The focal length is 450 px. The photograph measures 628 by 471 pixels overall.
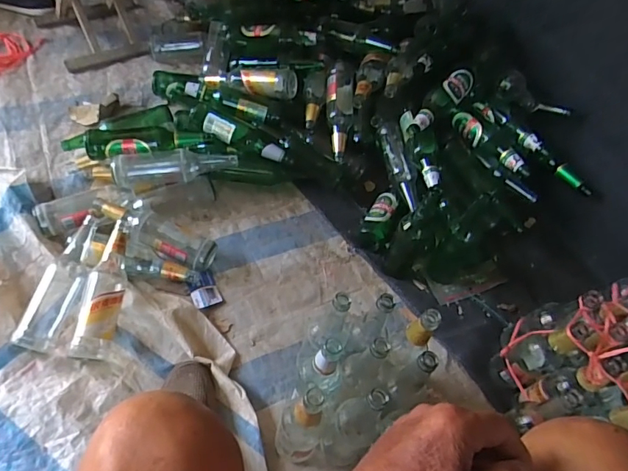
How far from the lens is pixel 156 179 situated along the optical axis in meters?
1.05

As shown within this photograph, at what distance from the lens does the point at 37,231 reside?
931mm

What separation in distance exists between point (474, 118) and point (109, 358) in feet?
3.22

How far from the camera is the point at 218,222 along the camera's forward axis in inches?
42.12

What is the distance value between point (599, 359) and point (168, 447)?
2.171 ft

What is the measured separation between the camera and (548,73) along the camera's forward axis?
1.12 meters

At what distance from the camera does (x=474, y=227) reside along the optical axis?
3.062ft

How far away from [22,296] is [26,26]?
106.2 cm

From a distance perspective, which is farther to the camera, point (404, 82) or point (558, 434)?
point (404, 82)

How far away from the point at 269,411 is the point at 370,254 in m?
0.43

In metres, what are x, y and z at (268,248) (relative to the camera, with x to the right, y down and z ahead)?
(-0.107, 0.030, 1.041)

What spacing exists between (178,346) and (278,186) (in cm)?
49.0

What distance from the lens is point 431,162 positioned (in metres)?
1.09

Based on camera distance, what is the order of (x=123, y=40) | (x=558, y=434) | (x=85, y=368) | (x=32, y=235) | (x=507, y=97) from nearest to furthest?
(x=558, y=434)
(x=85, y=368)
(x=32, y=235)
(x=507, y=97)
(x=123, y=40)

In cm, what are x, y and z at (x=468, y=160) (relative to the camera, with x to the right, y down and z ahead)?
(38.6, -18.6, 111.7)

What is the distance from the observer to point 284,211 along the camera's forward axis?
1119 millimetres

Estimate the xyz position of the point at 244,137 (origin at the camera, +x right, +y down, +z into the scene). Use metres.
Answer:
(-0.174, -0.245, 1.118)

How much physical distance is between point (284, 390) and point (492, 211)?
666mm

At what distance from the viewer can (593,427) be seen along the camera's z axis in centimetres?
35.3

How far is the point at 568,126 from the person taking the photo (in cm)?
112.6

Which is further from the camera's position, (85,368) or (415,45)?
(415,45)

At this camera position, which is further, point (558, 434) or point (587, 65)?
point (587, 65)

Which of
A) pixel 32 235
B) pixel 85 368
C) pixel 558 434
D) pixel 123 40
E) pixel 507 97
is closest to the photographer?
pixel 558 434
